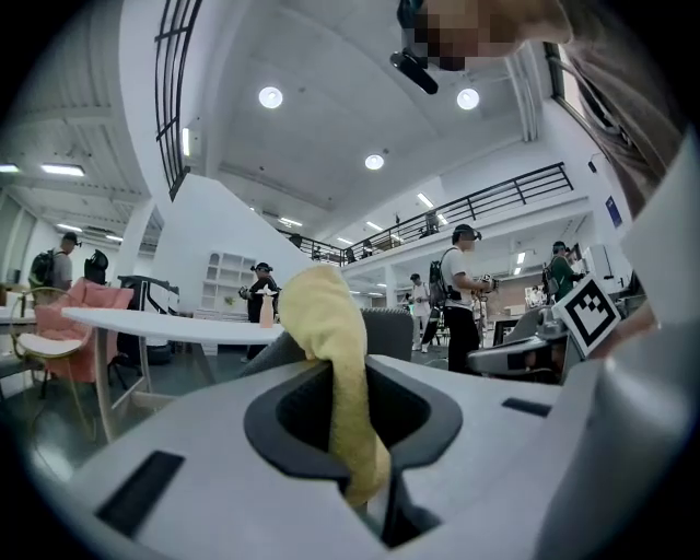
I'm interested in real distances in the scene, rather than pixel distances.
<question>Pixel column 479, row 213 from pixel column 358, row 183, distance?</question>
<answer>15.4 ft.</answer>
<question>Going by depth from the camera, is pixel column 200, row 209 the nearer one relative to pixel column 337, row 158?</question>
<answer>Yes.</answer>
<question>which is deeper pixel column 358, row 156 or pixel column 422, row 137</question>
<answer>Pixel column 358, row 156.</answer>
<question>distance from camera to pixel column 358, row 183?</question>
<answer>20.7 ft.</answer>
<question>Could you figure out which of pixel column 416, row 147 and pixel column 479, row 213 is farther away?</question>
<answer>Pixel column 416, row 147.</answer>
